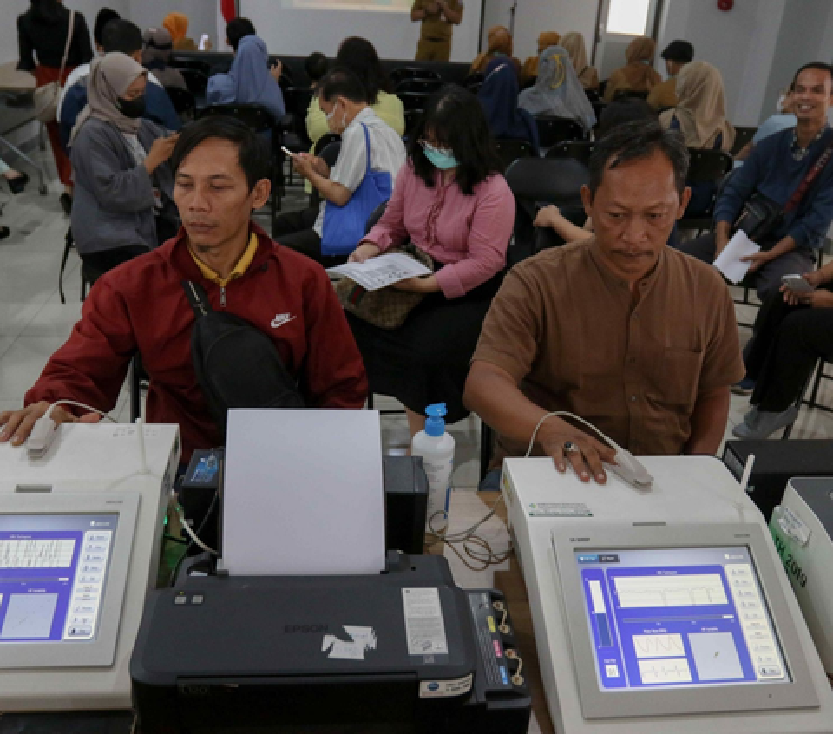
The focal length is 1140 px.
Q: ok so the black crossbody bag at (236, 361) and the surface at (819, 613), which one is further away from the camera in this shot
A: black crossbody bag at (236, 361)
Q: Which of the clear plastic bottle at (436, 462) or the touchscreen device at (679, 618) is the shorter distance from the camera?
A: touchscreen device
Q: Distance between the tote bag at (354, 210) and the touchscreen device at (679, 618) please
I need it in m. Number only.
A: 2.02
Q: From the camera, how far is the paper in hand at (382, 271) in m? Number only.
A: 2.82
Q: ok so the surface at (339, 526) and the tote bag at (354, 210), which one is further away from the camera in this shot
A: tote bag at (354, 210)
